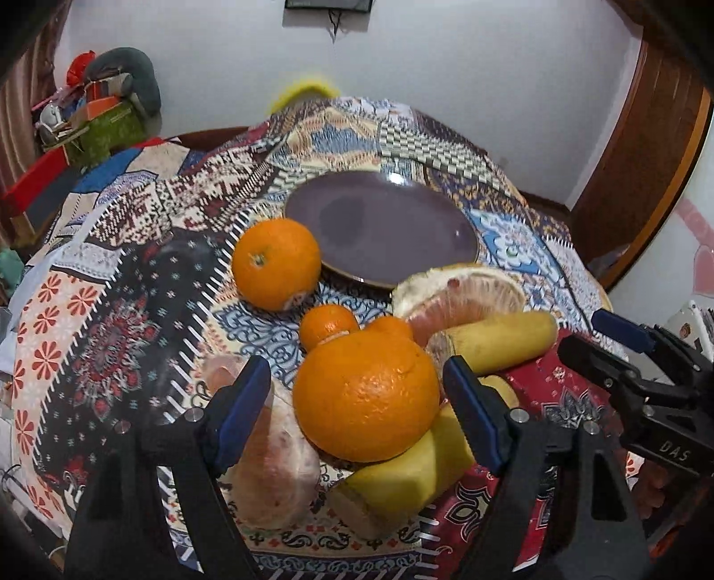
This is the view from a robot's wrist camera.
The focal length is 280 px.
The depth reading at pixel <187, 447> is 52mm.
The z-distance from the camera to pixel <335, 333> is 152mm.
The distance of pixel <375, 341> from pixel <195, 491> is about 89mm.
